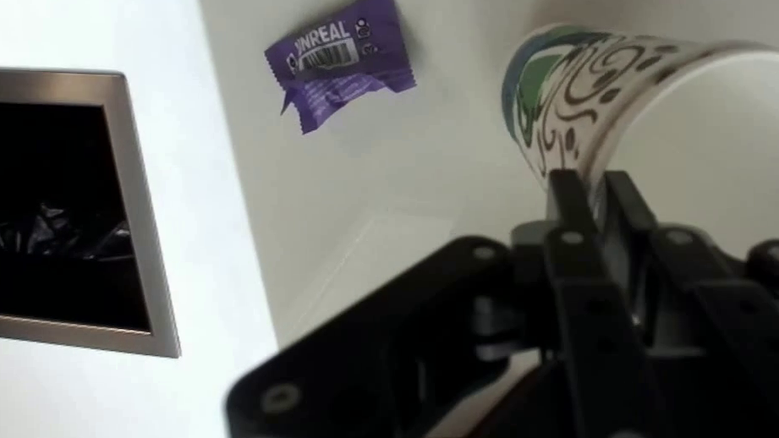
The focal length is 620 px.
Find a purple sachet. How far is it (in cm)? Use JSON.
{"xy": [336, 60], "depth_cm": 29.8}
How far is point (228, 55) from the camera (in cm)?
32.2
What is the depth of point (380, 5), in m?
0.30
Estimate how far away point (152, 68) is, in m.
0.33
